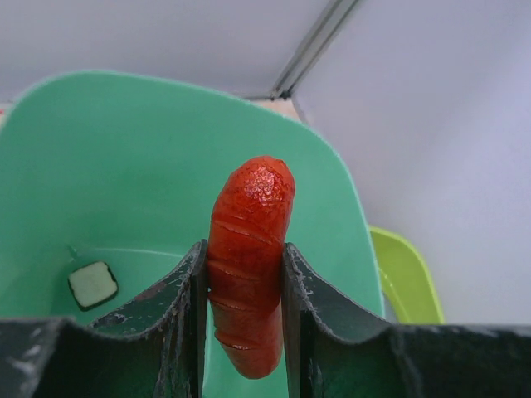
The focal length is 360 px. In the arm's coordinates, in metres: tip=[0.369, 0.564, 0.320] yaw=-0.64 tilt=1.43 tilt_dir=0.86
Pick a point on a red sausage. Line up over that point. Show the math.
Red sausage: at (252, 207)
Where the gripper would land: (247, 250)
Offset right in the image ≈ -0.013 m
Offset up in the image ≈ 0.001 m
Image right, in the arm's axes = (cos(yaw), sin(yaw)) = (cos(-0.64), sin(-0.64)) = (0.802, -0.597)
Image up, in the arm's axes = (-sin(yaw), cos(yaw)) = (0.597, 0.802)
Move = offset right × image right + offset up × image up = -0.013 × (0.802, -0.597) + 0.001 × (0.597, 0.802) = (-0.010, 0.009) m
Target = tip + move = (0.369, 0.564) + (-0.010, 0.009) = (0.359, 0.573) m
Length of the move = √((-0.010)² + 0.009²) = 0.013 m
Lined up already (within 0.02 m)? 0.013 < 0.02, so yes
